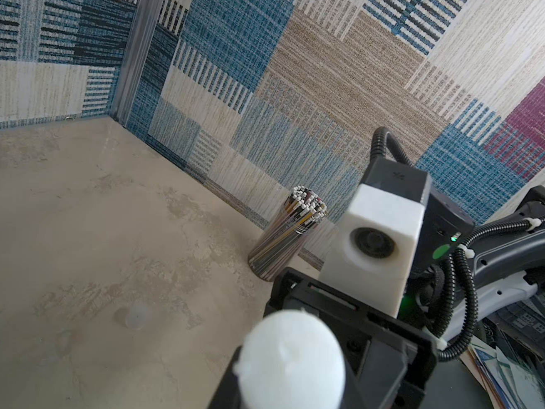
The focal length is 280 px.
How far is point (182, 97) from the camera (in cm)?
71.7
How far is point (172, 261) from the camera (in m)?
0.495
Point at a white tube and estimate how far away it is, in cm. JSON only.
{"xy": [290, 365], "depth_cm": 5.9}
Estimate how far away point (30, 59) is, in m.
0.505
